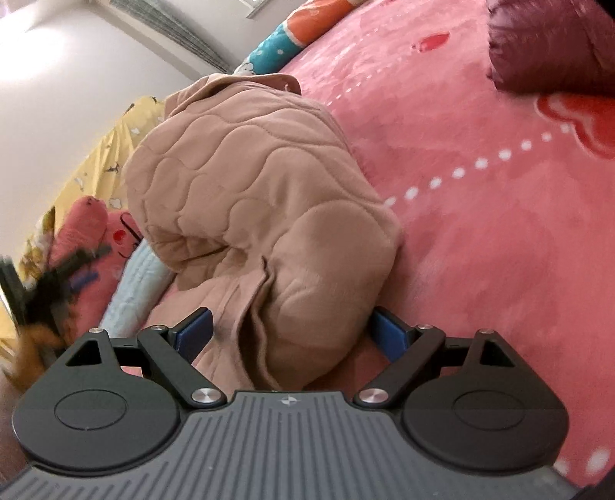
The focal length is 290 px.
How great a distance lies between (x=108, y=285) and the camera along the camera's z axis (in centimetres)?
76.7

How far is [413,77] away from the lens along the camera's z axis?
0.225m

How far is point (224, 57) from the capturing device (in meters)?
1.967

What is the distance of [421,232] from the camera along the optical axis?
0.496ft

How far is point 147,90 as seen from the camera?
5.621ft

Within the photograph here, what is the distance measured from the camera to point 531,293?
0.293ft

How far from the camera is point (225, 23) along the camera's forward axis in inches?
67.30

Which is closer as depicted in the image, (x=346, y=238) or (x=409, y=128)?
(x=346, y=238)

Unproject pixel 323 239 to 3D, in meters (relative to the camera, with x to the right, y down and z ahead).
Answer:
(0.010, -0.007, 0.133)

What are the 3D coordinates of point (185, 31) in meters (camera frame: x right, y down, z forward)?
(-0.971, -1.847, 1.680)

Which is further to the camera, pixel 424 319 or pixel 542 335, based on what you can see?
pixel 424 319

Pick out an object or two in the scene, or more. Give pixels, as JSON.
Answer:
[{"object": "maroon puffer jacket", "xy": [549, 42]}]

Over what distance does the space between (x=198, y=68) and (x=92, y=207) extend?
1904mm

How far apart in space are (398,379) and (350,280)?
2.70 inches

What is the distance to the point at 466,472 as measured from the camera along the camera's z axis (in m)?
0.033

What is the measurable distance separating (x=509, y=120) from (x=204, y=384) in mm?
206

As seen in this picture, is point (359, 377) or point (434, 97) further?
point (434, 97)
